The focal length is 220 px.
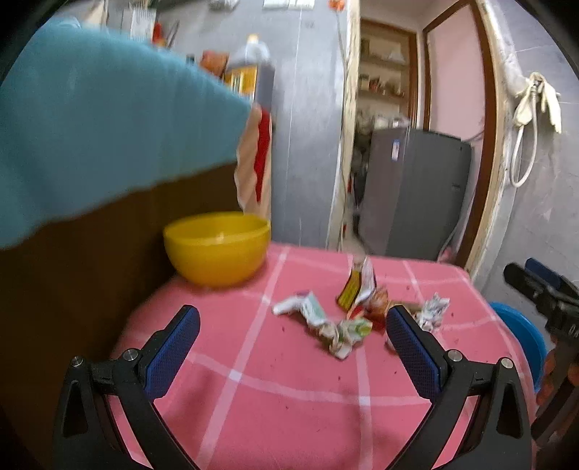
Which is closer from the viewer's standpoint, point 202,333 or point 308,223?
point 202,333

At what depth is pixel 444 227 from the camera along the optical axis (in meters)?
1.057

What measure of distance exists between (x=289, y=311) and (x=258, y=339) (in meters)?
0.050

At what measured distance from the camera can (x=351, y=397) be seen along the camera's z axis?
0.136m

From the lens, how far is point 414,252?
1137mm

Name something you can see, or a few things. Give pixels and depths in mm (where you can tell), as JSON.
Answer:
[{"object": "yellow bowl", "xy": [217, 250], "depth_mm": 204}, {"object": "wrappers", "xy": [337, 325]}, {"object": "pink checked cloth", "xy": [290, 398], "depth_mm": 135}]

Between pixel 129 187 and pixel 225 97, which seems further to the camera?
pixel 225 97

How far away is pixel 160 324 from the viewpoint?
0.171 m

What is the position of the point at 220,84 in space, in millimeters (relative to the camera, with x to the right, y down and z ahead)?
(-78, -177, 193)

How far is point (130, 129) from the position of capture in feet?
0.327

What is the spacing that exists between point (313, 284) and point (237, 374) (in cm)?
15.7

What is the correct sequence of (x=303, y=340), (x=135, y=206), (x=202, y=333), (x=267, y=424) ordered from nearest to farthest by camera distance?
(x=267, y=424)
(x=135, y=206)
(x=202, y=333)
(x=303, y=340)

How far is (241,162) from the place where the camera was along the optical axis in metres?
0.385

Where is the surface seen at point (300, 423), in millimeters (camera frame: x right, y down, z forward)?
(7, 125, 116)

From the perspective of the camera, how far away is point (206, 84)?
0.518 ft

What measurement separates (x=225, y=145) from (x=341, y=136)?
1.443ft

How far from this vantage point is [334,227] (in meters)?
0.742

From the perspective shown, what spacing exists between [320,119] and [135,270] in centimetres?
62.1
